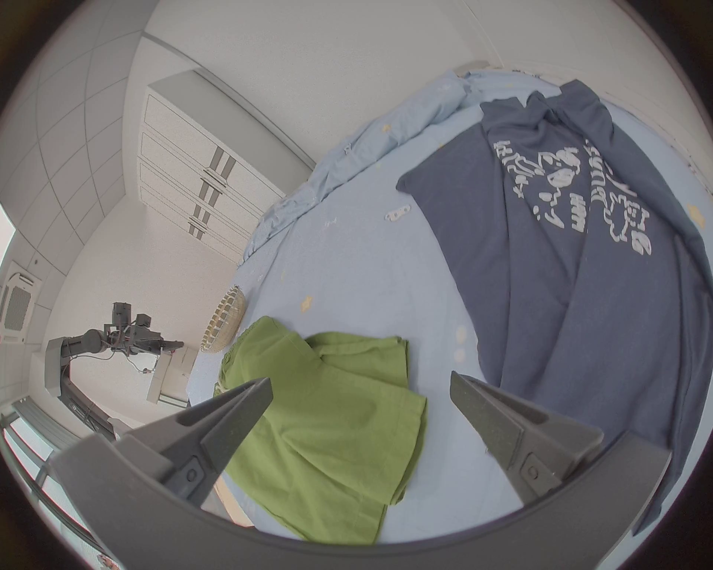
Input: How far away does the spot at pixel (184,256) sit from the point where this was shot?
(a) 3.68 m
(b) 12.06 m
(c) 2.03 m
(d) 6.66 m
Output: c
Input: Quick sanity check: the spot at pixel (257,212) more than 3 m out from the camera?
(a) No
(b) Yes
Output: a
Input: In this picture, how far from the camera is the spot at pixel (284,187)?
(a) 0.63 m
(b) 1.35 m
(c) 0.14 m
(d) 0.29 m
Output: b
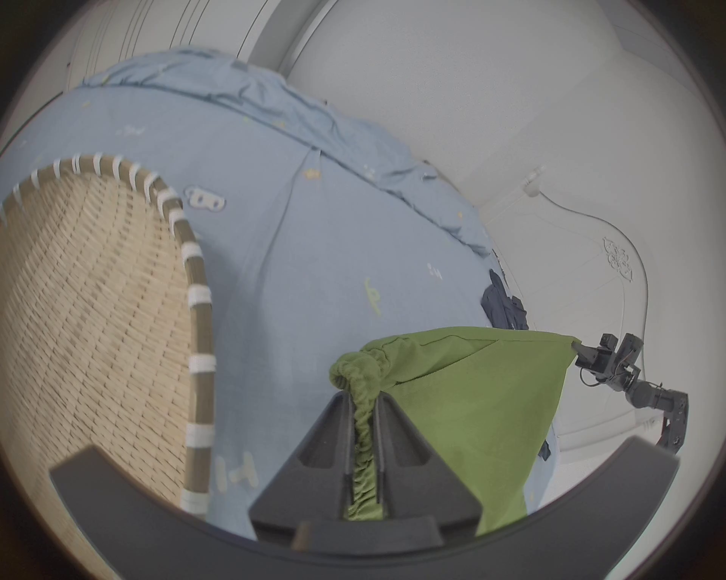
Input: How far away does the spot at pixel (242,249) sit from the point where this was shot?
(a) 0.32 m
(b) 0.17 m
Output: b
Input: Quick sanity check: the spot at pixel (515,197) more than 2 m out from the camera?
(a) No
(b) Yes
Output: a
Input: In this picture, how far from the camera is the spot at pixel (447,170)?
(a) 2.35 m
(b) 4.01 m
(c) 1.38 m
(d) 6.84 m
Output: c
